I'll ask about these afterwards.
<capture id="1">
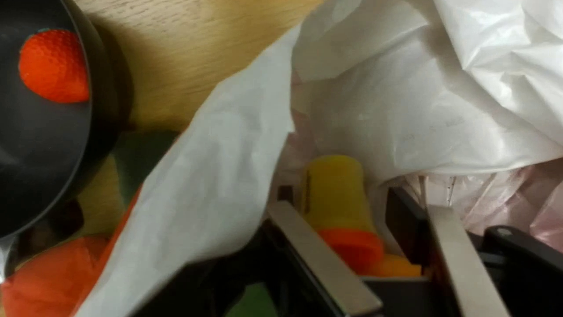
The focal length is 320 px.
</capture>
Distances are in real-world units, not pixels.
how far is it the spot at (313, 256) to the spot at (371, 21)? Roughly 16.8 cm
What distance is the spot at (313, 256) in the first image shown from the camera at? Roughly 9.3 cm
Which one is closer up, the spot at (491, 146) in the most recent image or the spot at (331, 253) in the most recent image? The spot at (331, 253) in the most recent image
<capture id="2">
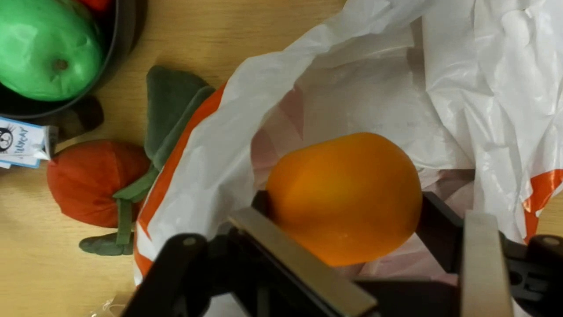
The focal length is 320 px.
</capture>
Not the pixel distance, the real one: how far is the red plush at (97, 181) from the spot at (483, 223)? Roughly 25.3 cm
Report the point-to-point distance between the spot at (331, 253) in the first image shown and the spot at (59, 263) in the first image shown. Roughly 17.1 cm
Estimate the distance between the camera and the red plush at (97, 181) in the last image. Roughly 24.9 cm
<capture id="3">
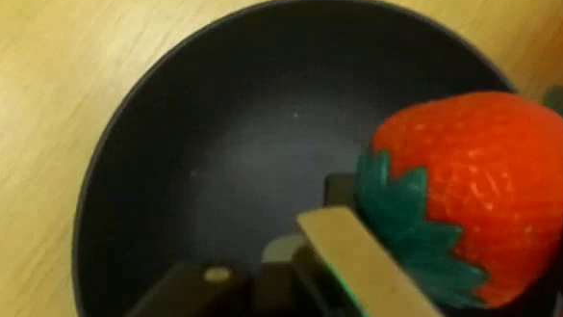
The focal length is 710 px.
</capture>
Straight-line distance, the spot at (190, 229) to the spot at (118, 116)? Roughly 7.5 cm
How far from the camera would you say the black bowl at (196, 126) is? Roughly 28.4 cm
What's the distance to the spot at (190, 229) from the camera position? Roughly 29.4 cm
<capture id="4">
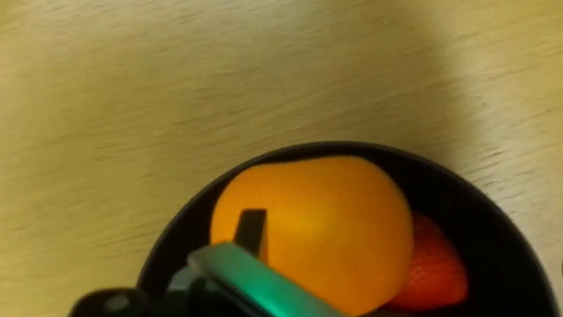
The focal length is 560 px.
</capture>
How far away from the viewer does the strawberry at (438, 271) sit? Roughly 24.3 cm
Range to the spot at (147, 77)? Roughly 29.1 cm
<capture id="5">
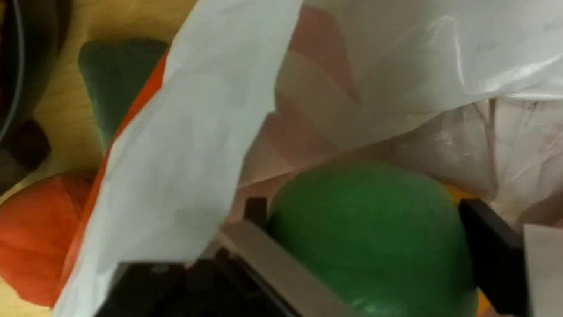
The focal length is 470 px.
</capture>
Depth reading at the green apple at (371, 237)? Roughly 12.9 cm
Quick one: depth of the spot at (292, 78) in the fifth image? Roughly 23.7 cm
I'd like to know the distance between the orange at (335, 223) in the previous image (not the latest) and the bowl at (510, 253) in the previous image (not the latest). Roughly 8.0 cm
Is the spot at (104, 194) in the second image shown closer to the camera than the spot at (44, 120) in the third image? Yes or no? Yes
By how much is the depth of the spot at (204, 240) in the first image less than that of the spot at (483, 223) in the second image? 3.1 cm
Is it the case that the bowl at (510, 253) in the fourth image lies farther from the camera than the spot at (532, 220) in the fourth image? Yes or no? No
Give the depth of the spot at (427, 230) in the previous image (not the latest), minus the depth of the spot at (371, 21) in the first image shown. 4.3 cm
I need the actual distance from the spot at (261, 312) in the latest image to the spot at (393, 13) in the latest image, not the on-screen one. Roughly 16.9 cm
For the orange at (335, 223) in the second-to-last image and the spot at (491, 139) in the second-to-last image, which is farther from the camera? The spot at (491, 139) in the second-to-last image
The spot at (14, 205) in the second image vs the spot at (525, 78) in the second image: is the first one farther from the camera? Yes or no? Yes
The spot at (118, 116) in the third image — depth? Roughly 23.5 cm
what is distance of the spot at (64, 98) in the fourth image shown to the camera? Roughly 29.7 cm
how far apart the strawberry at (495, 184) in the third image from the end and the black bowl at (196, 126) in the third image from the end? Roughly 16.6 cm
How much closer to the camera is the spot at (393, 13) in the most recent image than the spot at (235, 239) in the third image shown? 7.6 cm
